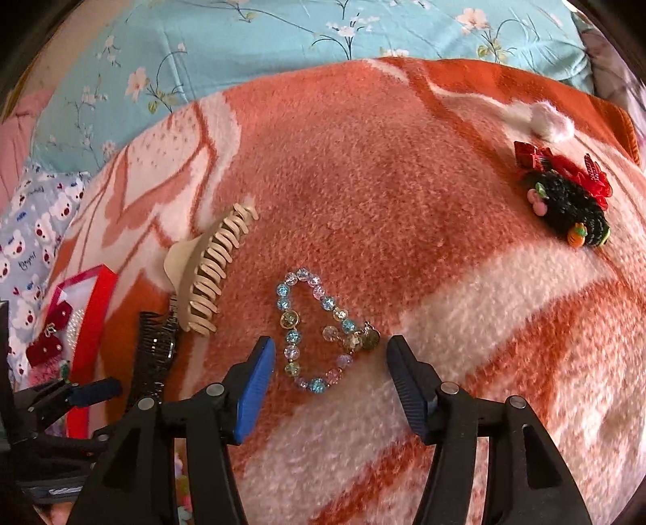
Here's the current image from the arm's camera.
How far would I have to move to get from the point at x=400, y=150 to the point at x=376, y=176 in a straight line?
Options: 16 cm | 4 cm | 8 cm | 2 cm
4 cm
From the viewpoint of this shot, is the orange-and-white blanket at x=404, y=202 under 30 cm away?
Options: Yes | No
Yes
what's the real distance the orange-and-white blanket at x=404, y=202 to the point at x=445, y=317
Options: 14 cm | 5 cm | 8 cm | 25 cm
8 cm
